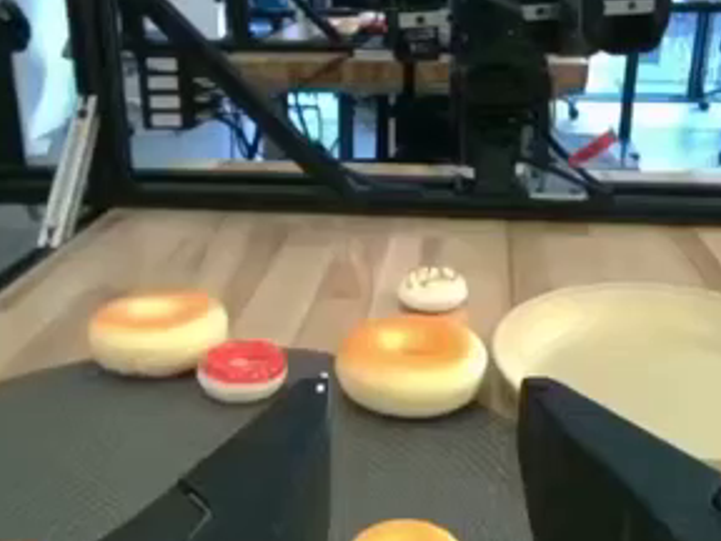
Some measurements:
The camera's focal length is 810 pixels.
When you look at this picture and think about how far things are from the camera, which would you say is nearer, point <632, 329> or point <547, 103>?

point <632, 329>

Could you estimate how much farther point <664, 264> is from the camera than point <38, 479>, in centimeters?

about 24.7 centimetres

Along the viewing direction, how far away is point <416, 71>, in centimeters?

about 61.4 centimetres

I wonder if point <499, 284> is further away from the camera than point <18, 174>. Reply YES or NO.

NO

